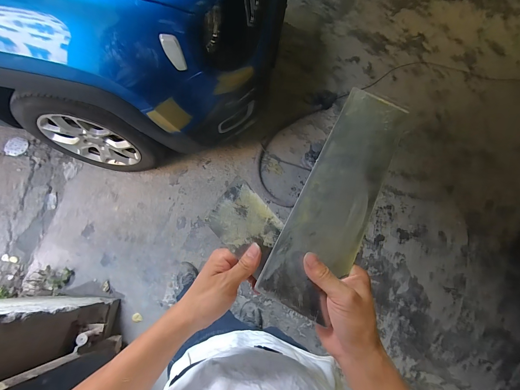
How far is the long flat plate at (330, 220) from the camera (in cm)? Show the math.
Edges: (379, 97), (291, 309)
Real size ≈ 31.9 cm
Size in the image = √((379 − 291)² + (309 − 97)²) = 230 px
Focal length ≈ 250 px
Depth = focal length × real size ÷ size in the image = 250 × 31.9 ÷ 230 = 34.7 cm
